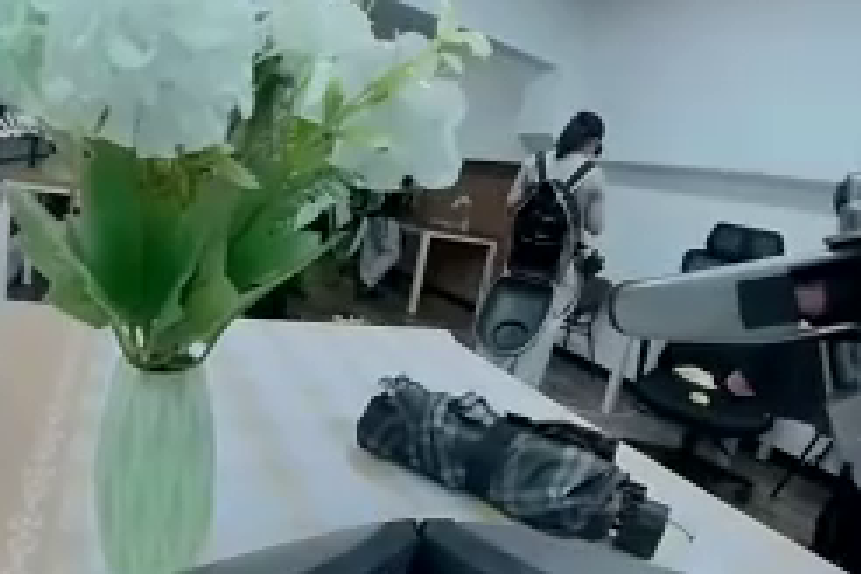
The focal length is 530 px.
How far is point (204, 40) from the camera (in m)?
0.091
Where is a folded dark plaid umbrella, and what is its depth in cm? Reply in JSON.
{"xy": [505, 456], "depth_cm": 37.6}
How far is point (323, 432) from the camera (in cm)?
46.0
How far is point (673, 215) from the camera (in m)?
3.218
